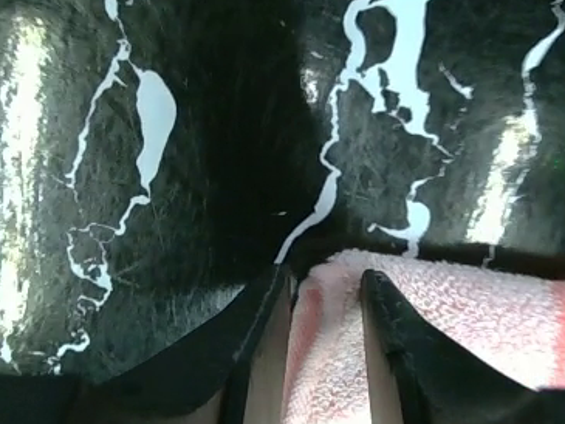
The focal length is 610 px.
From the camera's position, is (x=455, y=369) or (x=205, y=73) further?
(x=205, y=73)

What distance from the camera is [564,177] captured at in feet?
0.513

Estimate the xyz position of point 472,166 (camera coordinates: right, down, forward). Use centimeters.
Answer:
(4.9, -1.2, 15.2)

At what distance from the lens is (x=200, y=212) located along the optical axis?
14.7cm

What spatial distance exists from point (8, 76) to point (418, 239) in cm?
10.3

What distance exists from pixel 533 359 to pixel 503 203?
0.137 ft

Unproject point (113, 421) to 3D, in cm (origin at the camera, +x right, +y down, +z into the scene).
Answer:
(-1.2, 1.5, 4.3)

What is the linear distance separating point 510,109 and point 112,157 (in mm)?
97

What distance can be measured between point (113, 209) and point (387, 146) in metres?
0.067

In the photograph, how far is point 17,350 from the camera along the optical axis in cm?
15.3

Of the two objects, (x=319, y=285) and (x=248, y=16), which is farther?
(x=319, y=285)

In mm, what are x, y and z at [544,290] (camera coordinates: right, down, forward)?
(70, 21, 157)

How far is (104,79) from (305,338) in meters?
0.078

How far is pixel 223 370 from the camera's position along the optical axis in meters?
0.085

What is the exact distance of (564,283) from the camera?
0.161 metres

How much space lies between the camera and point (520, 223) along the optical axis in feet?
0.524

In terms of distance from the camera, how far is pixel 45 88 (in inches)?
5.20

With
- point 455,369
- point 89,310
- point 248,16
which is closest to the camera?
point 455,369

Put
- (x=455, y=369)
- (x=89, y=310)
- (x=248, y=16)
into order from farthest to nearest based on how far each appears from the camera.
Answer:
(x=89, y=310)
(x=248, y=16)
(x=455, y=369)

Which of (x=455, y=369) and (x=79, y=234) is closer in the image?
(x=455, y=369)

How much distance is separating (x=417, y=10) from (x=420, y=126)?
0.027 meters

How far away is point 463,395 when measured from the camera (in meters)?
0.073

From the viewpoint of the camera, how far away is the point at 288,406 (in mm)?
157
